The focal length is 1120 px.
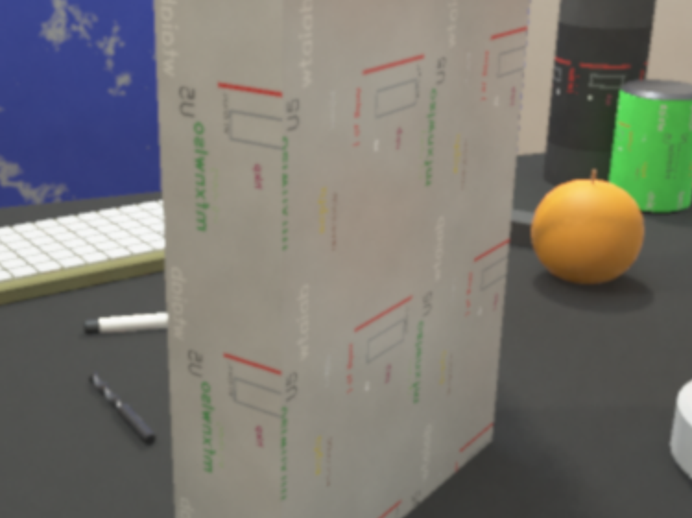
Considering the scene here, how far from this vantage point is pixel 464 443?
59.3 centimetres

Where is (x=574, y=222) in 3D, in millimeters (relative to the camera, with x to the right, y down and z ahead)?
(166, -26, 823)

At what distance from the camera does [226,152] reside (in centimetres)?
41.3

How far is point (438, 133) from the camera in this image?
0.49 metres

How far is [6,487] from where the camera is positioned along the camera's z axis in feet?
1.85

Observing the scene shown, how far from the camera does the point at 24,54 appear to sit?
1137mm

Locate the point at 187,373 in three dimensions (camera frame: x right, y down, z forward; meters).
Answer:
(-0.066, 0.047, 0.458)

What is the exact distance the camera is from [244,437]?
0.45 meters

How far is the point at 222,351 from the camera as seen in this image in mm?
443

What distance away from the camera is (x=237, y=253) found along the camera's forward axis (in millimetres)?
424
